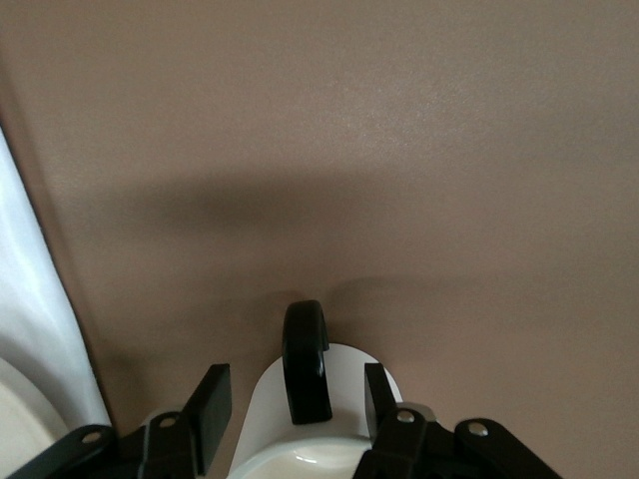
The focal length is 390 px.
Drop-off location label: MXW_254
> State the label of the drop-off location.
The drop-off location label is MXW_254.
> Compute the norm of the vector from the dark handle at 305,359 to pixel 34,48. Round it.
Approx. 20 centimetres
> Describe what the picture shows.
A white mug-like object with a black handle sits between two black gripper fingers over a plain brown surface, with something white at the left edge.
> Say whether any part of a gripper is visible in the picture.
Yes, it is.
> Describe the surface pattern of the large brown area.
Plain, with a slight sheen
